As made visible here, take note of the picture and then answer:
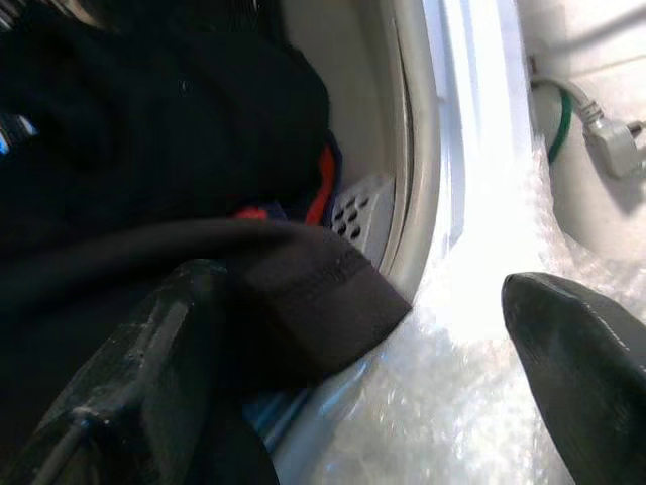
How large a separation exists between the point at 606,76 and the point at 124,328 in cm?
39.6

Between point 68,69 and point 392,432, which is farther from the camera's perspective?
point 68,69

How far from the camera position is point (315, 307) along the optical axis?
111mm

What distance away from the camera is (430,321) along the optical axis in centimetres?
16.3

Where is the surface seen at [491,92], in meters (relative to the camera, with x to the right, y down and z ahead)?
(0.087, -0.079, 0.215)

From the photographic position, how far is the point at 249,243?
109 mm

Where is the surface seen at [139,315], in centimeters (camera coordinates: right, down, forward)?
(-3.2, 1.3, 6.9)

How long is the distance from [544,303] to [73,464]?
83mm

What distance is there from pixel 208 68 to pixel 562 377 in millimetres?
177

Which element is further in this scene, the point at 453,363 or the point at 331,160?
the point at 331,160

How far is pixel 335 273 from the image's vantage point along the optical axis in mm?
114

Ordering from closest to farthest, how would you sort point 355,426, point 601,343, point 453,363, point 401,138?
point 601,343 → point 355,426 → point 453,363 → point 401,138

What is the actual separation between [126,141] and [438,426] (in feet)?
0.50

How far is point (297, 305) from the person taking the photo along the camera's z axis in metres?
0.11

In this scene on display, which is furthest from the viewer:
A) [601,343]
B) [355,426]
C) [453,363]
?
[453,363]

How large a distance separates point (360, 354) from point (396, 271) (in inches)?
2.15

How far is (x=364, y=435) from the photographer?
0.428 ft

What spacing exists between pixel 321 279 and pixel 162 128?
9.8 cm

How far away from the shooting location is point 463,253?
0.18 meters

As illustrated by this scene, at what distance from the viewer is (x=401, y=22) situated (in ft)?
0.65

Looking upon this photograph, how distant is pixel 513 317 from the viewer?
9.6cm

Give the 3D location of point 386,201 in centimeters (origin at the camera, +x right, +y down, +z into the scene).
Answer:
(2.5, -1.7, 17.4)

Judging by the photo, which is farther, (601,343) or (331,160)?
(331,160)
